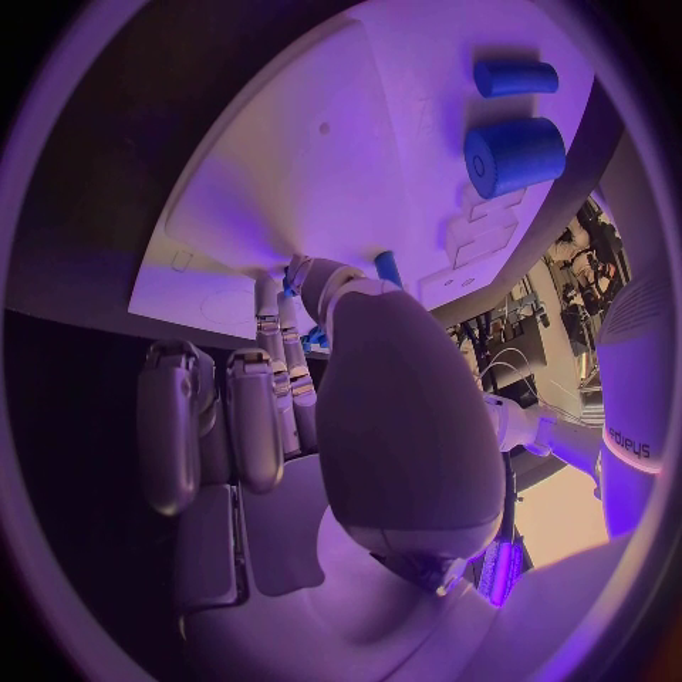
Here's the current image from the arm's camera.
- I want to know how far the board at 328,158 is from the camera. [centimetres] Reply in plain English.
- Seen from the camera, the board at 328,158 lies at a depth of 7.6 centimetres.
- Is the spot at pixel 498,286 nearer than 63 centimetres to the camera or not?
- Yes
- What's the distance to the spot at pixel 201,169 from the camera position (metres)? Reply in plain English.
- From the viewpoint of this photo, the spot at pixel 201,169 is 0.057 metres away.
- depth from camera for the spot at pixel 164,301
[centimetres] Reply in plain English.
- The depth of the spot at pixel 164,301 is 13.2 centimetres.
